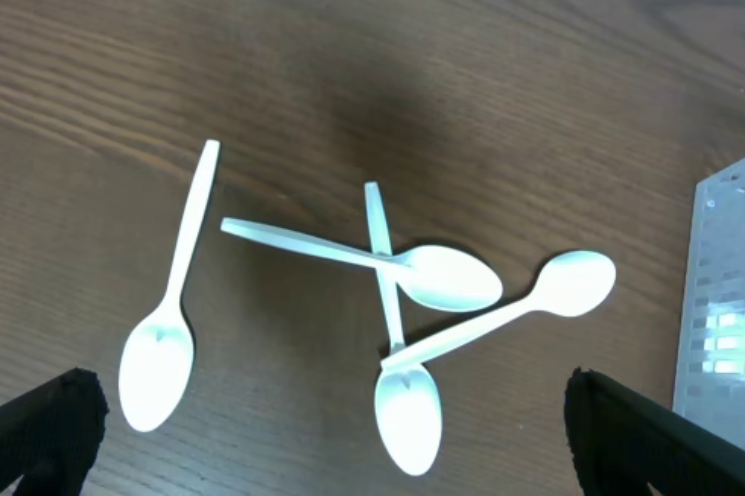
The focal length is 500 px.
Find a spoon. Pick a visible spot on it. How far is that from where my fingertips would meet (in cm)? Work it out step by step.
Where the fingertips would meet: at (324, 398), depth ≈ 9.5 cm
Spoon: at (158, 352), depth ≈ 26.5 cm
Ahead = object depth - fingertip depth = 26.5 - 9.5 = 17.0 cm
Right of the fingertips ≈ -9.1 cm
Down from the fingertips ≈ 3.6 cm
Distance = √(ahead² + right² + down²) = √(17.0² + (-9.1)² + 3.6²) = 19.6 cm
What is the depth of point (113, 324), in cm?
27.4
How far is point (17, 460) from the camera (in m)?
0.071
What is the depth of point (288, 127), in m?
0.320
